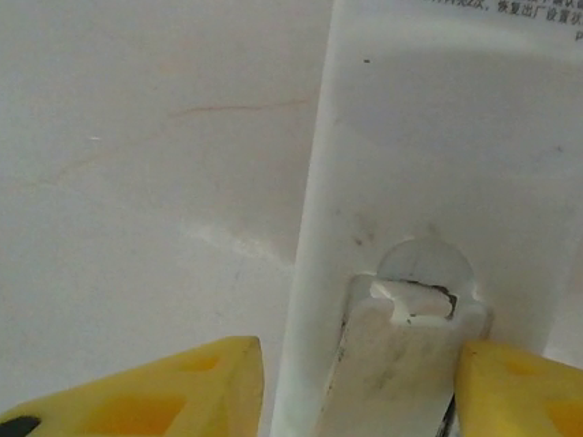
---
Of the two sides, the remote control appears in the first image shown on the right.
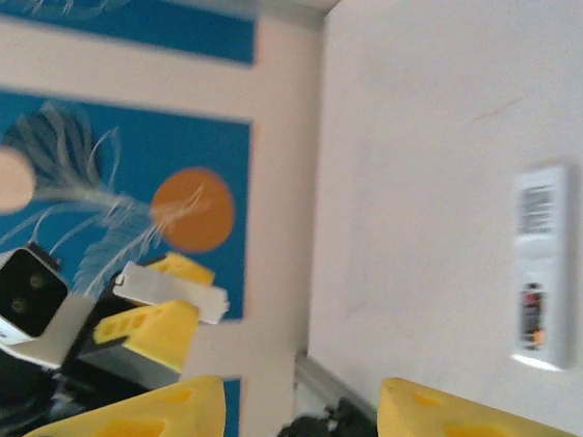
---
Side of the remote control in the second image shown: right.
